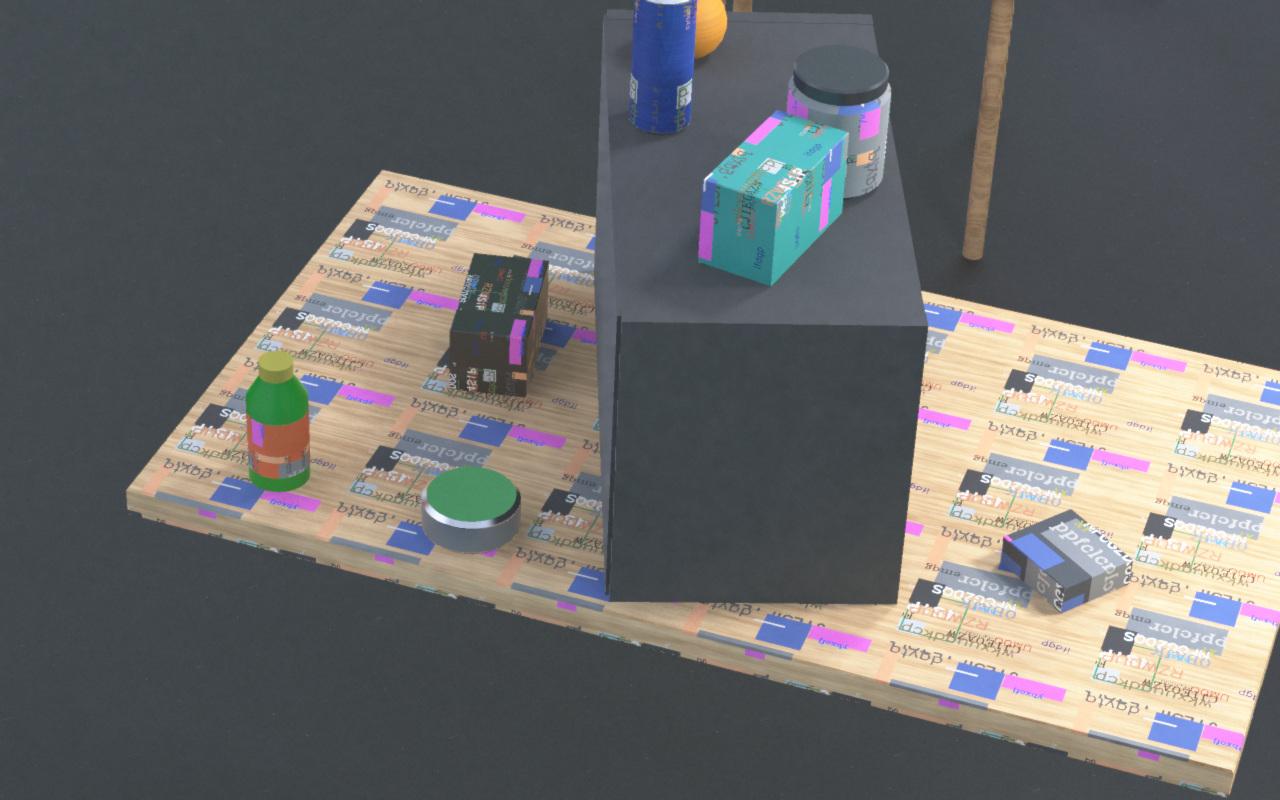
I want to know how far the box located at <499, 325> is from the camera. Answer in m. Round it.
~2.9 metres
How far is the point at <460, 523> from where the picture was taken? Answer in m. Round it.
~2.7 metres
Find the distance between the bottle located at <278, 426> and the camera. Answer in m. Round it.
~2.7 metres
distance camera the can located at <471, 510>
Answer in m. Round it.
~2.7 metres
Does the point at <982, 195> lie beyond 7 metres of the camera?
no
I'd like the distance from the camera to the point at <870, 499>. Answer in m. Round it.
~2.6 metres
